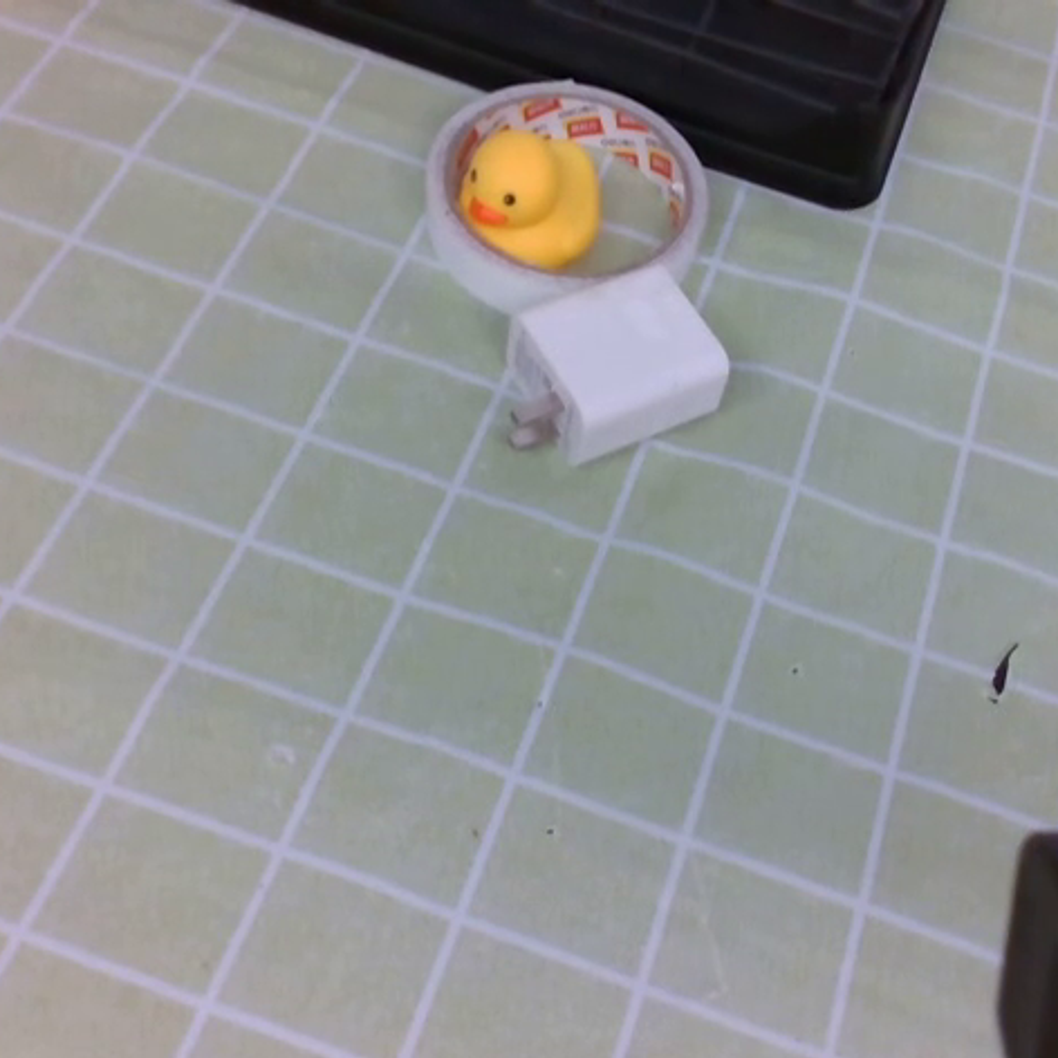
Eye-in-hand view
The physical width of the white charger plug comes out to 6.3 centimetres.
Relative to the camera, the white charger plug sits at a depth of 39.9 centimetres.
